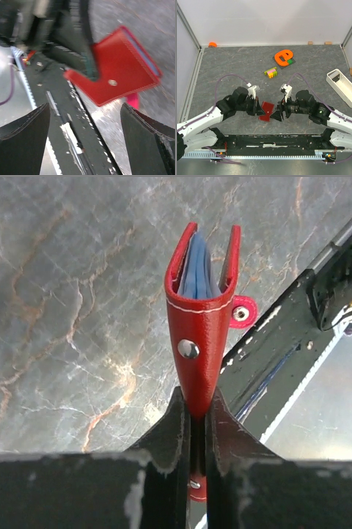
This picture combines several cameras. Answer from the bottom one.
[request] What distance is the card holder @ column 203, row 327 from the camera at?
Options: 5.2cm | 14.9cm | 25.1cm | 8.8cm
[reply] 8.8cm
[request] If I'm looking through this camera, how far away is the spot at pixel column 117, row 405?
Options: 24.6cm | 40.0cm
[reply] 24.6cm
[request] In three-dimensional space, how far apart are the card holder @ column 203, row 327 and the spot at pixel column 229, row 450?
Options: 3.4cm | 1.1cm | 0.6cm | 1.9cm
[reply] 3.4cm
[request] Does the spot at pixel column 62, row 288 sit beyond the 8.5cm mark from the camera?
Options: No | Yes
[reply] Yes
